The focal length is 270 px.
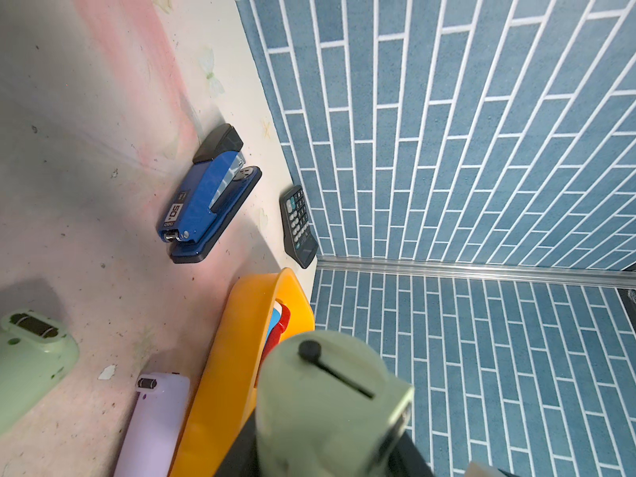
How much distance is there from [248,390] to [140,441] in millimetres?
86

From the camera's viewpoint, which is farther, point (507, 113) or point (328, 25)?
point (507, 113)

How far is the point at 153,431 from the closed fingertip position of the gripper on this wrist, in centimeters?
17.9

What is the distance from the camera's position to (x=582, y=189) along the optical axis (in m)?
0.505

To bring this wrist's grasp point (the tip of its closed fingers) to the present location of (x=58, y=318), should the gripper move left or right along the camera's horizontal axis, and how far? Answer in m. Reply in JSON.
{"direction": "left", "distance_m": 0.160}

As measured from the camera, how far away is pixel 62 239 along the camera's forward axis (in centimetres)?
16.5

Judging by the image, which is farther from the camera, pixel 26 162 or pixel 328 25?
pixel 328 25

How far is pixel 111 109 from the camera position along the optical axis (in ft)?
0.640

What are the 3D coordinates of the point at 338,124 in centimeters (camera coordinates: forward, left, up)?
(48.4, -3.5, 18.6)

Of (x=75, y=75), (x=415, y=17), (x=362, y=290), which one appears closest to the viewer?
(x=75, y=75)

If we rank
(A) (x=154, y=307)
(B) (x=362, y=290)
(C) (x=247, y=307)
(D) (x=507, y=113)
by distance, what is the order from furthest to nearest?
(B) (x=362, y=290) > (D) (x=507, y=113) > (C) (x=247, y=307) > (A) (x=154, y=307)

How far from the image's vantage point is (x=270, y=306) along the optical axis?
28.9 cm

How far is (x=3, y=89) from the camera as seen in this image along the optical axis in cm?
14.2

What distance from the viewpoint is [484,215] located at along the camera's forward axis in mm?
596

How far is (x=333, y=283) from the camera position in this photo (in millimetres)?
805

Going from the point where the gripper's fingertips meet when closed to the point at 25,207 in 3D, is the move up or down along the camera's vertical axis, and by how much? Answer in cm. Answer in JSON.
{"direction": "up", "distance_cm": 7.2}

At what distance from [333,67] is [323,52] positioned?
0.077 feet

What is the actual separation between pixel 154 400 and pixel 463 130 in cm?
52.8

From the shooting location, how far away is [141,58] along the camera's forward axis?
8.59 inches

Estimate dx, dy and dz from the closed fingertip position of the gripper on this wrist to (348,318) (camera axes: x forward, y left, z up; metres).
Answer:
(0.658, -0.086, -0.161)

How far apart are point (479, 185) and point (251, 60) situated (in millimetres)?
458

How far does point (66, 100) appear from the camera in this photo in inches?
6.64

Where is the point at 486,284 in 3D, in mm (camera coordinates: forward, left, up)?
(725, -466, -122)

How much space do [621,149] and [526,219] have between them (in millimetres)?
181

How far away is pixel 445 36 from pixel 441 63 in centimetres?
3.0

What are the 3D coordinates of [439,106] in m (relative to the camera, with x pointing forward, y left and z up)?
(0.430, -0.191, 0.192)

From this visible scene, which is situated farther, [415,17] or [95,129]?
[415,17]
